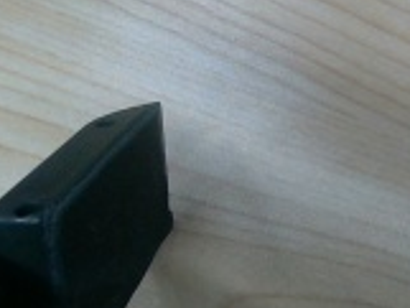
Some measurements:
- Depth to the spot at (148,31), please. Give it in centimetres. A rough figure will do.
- 13 centimetres.
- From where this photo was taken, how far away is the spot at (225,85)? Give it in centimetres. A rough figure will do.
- 12 centimetres.
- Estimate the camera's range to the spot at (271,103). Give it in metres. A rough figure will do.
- 0.12 metres.
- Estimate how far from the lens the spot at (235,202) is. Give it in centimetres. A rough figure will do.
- 11 centimetres.
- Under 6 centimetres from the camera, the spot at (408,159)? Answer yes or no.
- No.
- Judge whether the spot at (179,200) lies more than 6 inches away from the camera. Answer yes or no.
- No.
